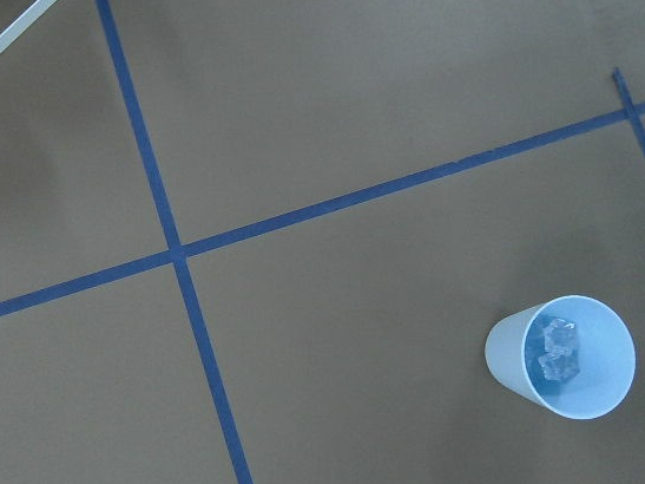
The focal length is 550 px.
> From this vantage point, how far off is point (515, 367), in cm? A rough figure will do. Just the number.
36
> Depth estimate for point (509, 170), please. Report lengths in cm. A rough figure will do. Just the number.
46
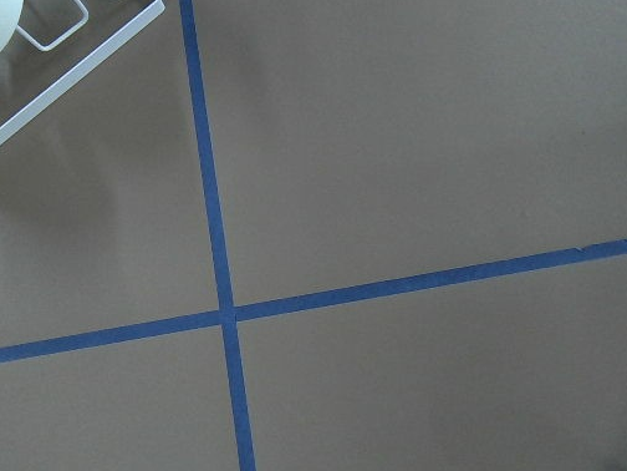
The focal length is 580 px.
> From this vantage point, how far off is point (256, 304), in cm? A rough figure will do. Just the number.
39
> Depth estimate for point (356, 253), please. Report lengths in cm. A rough figure will do. Just the number.
39
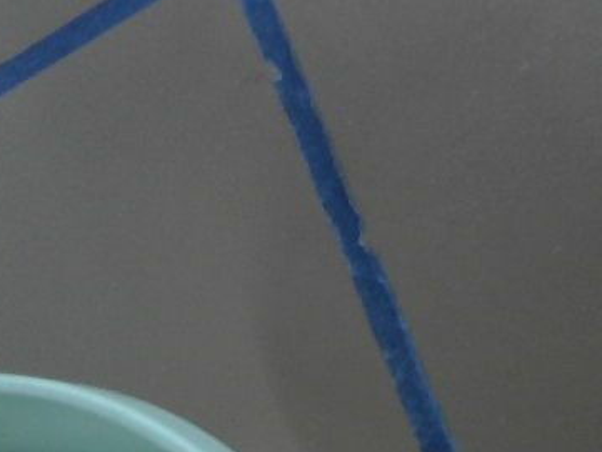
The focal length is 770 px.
> From this vantage point, how far off is point (52, 79), in cm? A rough figure will do. Just the number.
27
> Depth estimate for point (129, 165), please. Report lengths in cm. A rough figure will do. Just the number.
25
